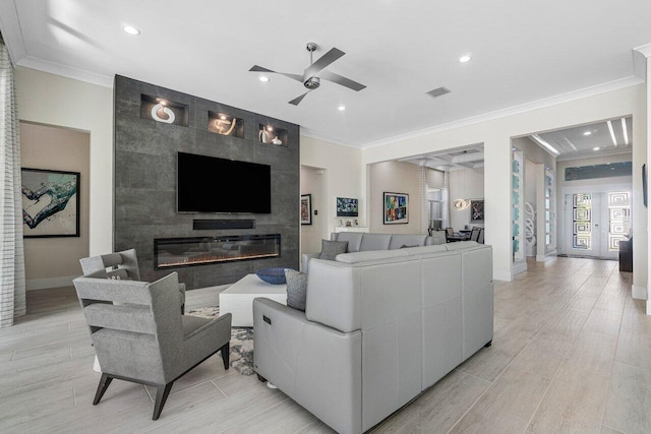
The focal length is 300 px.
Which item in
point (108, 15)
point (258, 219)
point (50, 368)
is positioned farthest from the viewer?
point (258, 219)

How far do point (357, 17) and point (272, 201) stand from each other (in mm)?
3679

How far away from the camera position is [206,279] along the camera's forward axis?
5027 mm

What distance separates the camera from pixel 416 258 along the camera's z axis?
186cm

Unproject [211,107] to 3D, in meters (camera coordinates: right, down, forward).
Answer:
(-1.93, -1.85, 5.07)

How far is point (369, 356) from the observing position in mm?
1539

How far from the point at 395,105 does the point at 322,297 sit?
4488 mm

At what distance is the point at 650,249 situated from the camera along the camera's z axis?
3.54 m

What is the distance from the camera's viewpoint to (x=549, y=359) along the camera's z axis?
247 cm

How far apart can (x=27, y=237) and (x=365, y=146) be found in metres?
7.05

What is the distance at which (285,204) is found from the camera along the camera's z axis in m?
6.13

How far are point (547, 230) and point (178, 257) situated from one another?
9.44 meters

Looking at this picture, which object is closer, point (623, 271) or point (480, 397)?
point (480, 397)

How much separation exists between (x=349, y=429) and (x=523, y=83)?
16.3 ft

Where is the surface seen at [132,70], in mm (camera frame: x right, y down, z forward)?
(-2597, -1974, 4051)

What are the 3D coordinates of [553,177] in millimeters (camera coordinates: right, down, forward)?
(6920, -1202, 9109)

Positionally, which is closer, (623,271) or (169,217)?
(169,217)

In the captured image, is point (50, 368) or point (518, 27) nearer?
point (50, 368)

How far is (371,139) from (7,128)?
6.31 metres

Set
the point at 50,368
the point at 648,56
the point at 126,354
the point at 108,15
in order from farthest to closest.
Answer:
the point at 648,56, the point at 108,15, the point at 50,368, the point at 126,354

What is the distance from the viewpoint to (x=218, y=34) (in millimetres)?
3219

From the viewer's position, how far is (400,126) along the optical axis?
6434 mm

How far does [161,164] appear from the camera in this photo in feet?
15.1
